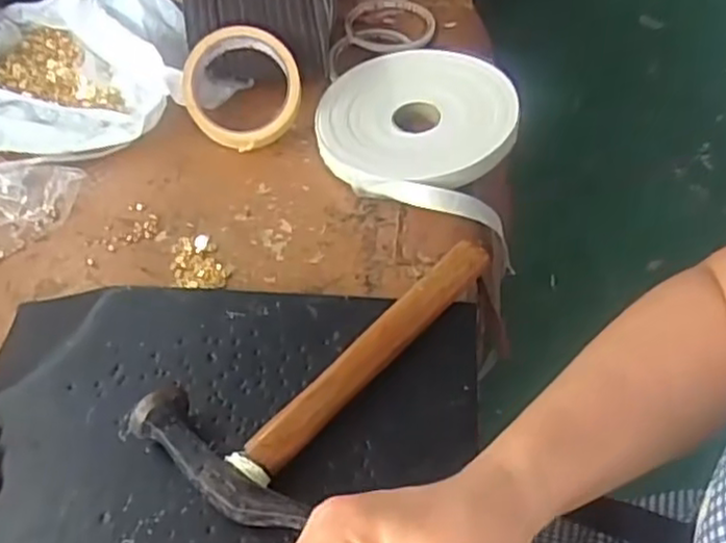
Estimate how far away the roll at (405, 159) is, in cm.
58.9
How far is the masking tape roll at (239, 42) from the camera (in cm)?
59.8
